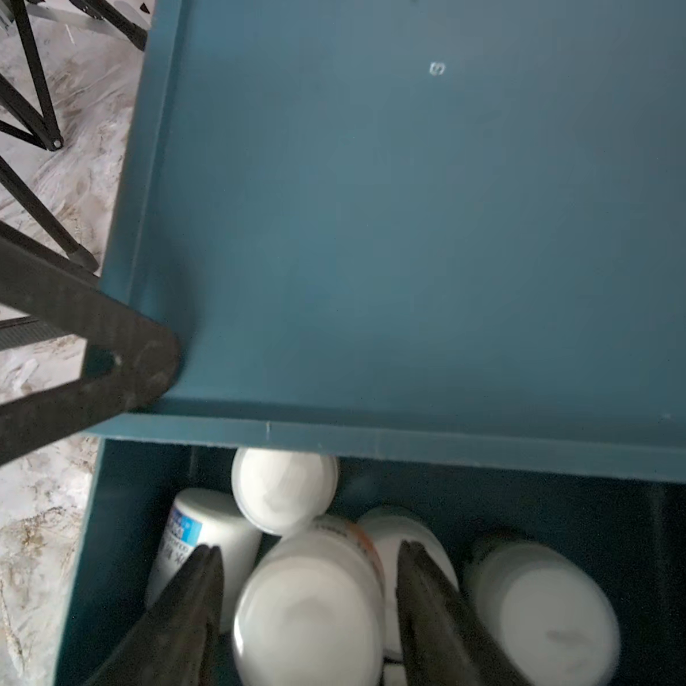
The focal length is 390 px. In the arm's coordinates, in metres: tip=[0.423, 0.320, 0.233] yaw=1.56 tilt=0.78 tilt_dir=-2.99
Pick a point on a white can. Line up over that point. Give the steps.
White can: at (308, 623)
Where the gripper would land: (312, 562)
Offset right in the picture ≈ 0.001 m
Offset up in the picture ≈ -0.008 m
Picture right, in the arm's axes = (cos(yaw), sin(yaw)) = (cos(1.56), sin(1.56)) = (0.011, 1.000)
Picture up, in the arm's axes = (-sin(yaw), cos(yaw)) = (-1.000, 0.011)
Move = offset right * picture right + offset up * picture up = 0.001 * (0.011, 1.000) + (-0.008) * (-1.000, 0.011) = (0.008, 0.001) m
New position = tip + move = (0.423, 0.320) + (0.008, 0.001) = (0.431, 0.321) m
Distance to move = sqrt(0.008^2 + 0.001^2) = 0.008 m
Already lined up (within 0.02 m)? 0.008 < 0.02, so yes
